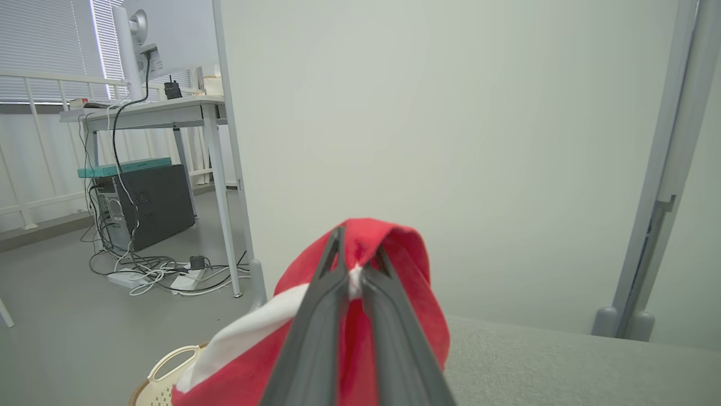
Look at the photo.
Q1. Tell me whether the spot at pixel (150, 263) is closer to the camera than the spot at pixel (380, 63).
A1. No

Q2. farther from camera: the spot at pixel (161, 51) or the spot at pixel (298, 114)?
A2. spot at pixel (161, 51)

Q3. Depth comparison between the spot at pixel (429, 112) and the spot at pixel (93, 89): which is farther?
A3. spot at pixel (93, 89)

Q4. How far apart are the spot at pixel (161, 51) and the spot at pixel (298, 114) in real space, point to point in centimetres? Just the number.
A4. 90.2

